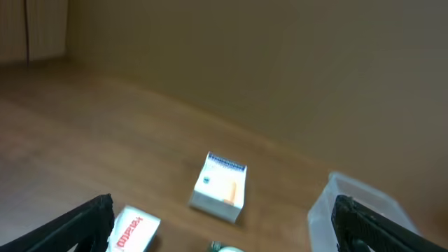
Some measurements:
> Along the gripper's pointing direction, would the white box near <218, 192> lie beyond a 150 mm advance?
Yes.
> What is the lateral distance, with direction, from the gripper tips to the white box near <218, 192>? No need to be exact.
9 mm left.
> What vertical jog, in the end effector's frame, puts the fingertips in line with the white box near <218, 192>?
171 mm down.
